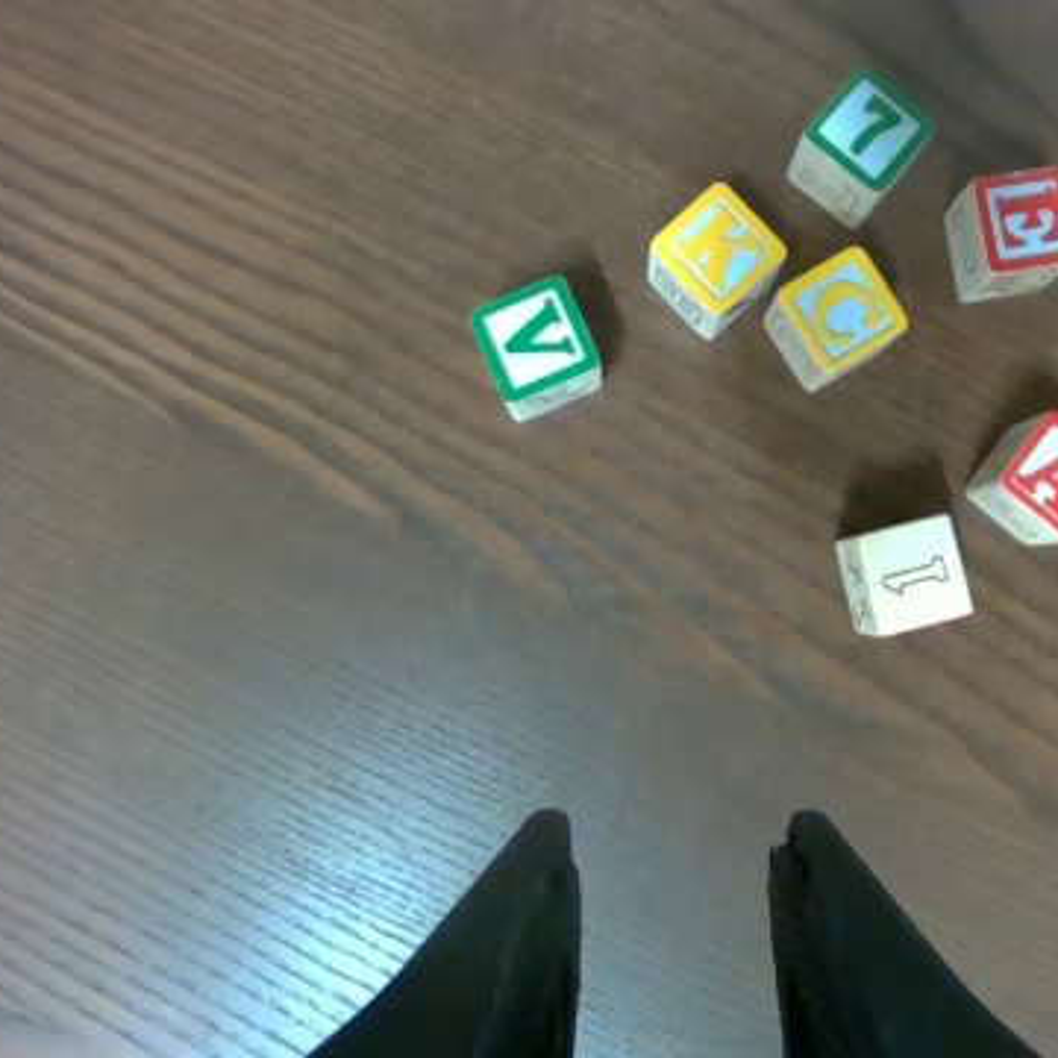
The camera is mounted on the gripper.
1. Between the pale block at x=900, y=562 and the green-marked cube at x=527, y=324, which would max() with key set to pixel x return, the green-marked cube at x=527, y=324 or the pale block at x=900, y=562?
the pale block
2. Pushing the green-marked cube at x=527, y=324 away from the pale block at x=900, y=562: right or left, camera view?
left
